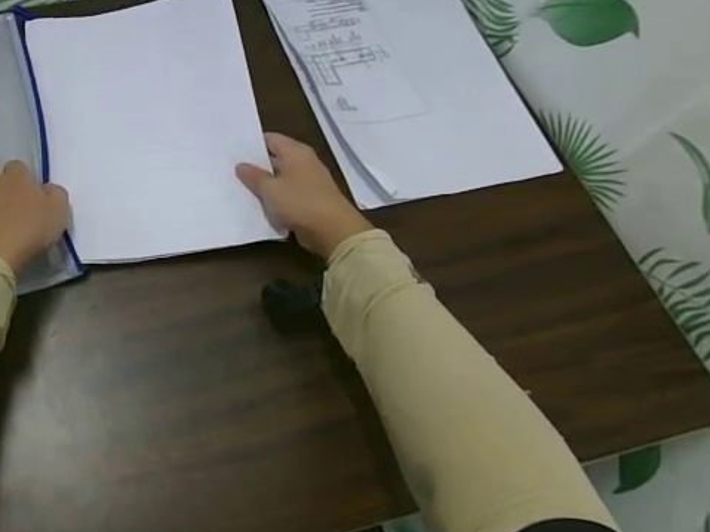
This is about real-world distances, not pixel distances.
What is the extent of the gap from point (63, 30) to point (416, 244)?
414 millimetres

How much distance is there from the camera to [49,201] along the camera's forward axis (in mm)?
514

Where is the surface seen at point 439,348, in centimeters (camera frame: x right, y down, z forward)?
(5.0, 5.7, 48.5)

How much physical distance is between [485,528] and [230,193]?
341 mm

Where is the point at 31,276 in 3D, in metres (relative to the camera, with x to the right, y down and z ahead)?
(-0.263, 0.012, 0.548)

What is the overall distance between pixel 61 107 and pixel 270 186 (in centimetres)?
21.8

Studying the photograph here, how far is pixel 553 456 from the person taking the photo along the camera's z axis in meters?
0.46

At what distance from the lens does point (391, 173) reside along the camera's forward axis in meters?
0.70

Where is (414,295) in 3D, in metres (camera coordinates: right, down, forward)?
(0.038, 0.021, 0.520)

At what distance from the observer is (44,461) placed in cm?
51.1

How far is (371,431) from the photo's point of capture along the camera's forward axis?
60.9cm

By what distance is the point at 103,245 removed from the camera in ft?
1.86

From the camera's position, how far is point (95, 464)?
1.710ft

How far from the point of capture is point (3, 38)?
0.63 m

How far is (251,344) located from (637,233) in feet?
1.25

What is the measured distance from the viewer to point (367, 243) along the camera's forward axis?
0.54m
